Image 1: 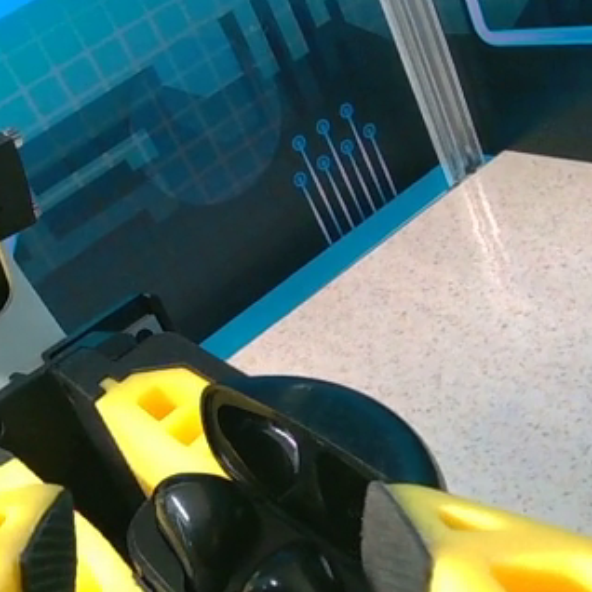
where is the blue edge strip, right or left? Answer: right
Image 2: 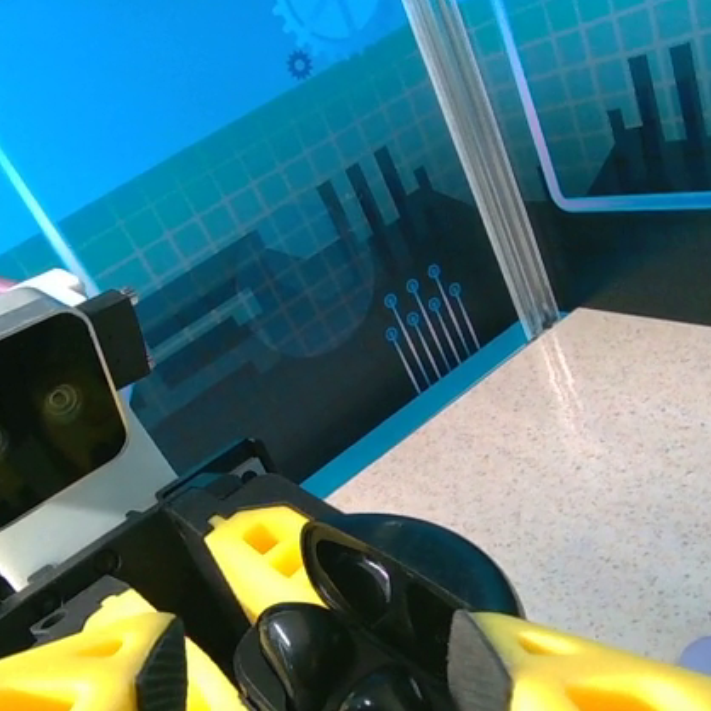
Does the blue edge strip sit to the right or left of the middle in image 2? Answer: right
